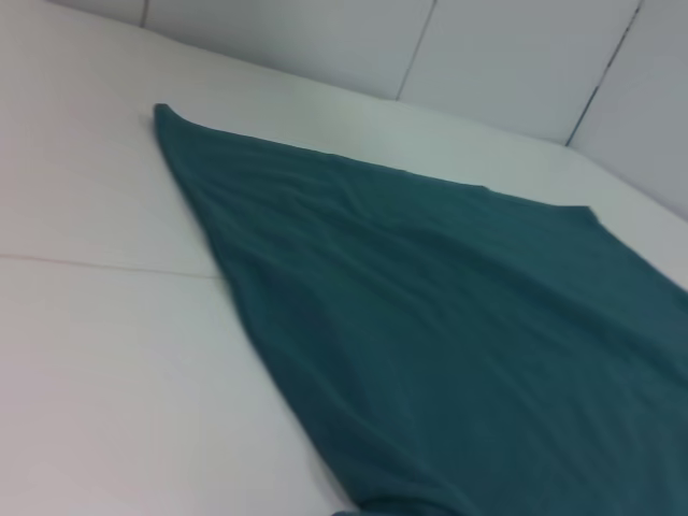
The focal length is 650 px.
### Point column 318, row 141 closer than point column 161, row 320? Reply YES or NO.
NO

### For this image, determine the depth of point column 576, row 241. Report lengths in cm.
Around 70.6 centimeters

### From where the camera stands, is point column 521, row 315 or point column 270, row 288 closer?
Point column 270, row 288

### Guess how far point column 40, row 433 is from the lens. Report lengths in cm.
Around 24.8 centimeters

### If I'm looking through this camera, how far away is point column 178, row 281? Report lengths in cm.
Around 37.1 centimeters

